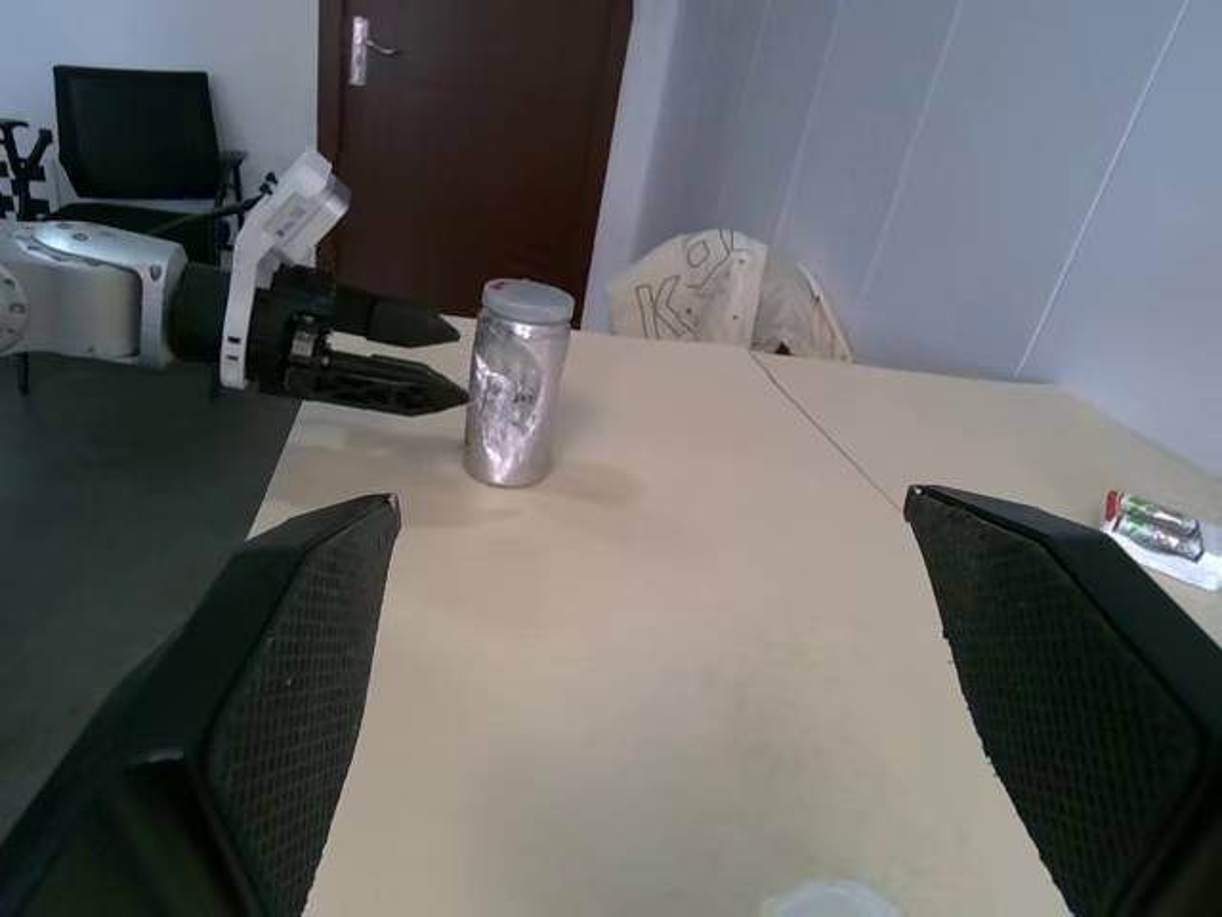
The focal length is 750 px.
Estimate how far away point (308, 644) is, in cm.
7.2
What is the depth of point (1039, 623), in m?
0.074
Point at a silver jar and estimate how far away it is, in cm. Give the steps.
Position in the image: (520, 352)
Edge pixels: (500, 486), (530, 281)
Size in the image = √((530 - 500)² + (486 - 281)²) = 207 px
Real size ≈ 11.6 cm
Depth = focal length · real size / size in the image = 750 · 11.6 / 207 = 42.0 cm
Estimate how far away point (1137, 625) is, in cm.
6.5
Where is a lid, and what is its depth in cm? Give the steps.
Position in the image: (520, 300)
Edge pixels: (484, 300), (573, 300)
Size in the image = 573 - 484 = 89 px
Real size ≈ 5.0 cm
Depth = focal length · real size / size in the image = 750 · 5.0 / 89 = 42.1 cm
